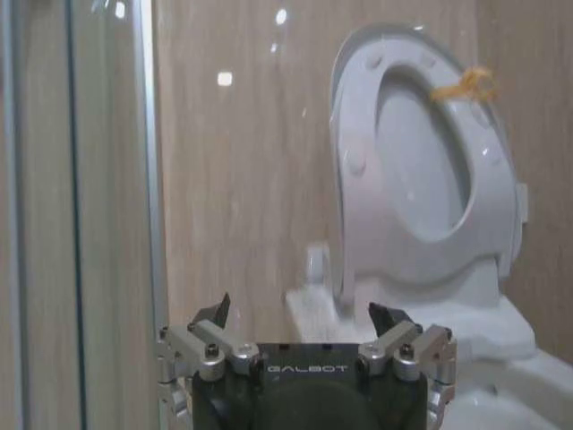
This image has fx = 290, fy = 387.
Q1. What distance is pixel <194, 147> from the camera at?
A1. That's 837 millimetres.

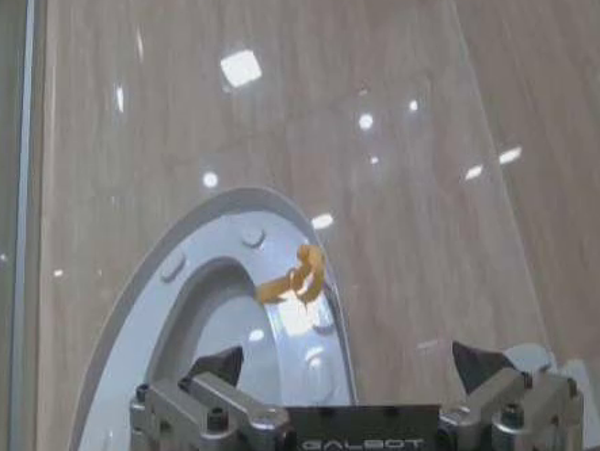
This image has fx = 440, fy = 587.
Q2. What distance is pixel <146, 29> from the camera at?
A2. That's 1177 millimetres.

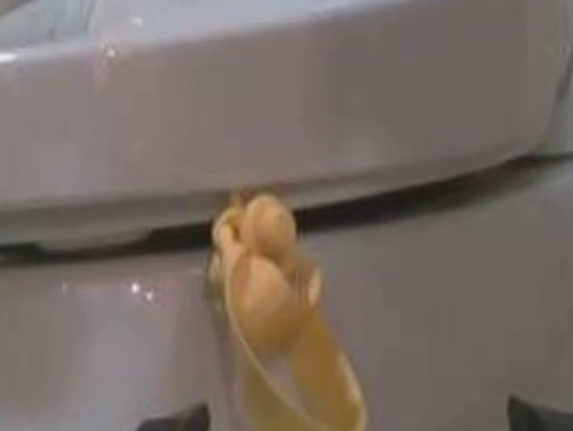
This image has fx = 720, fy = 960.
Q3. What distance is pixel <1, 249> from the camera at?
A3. That's 252 millimetres.

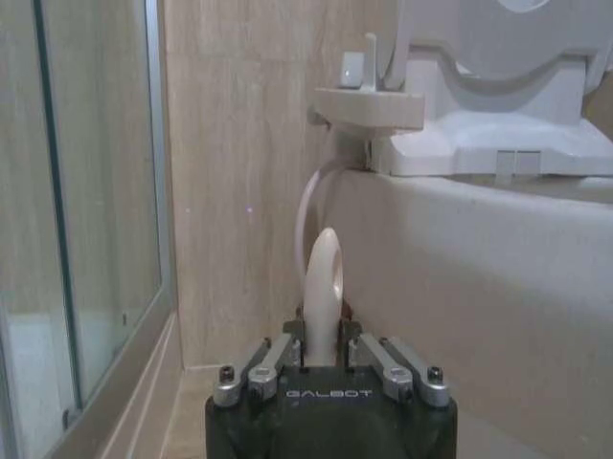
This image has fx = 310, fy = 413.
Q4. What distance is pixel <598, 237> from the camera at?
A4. That's 227 millimetres.

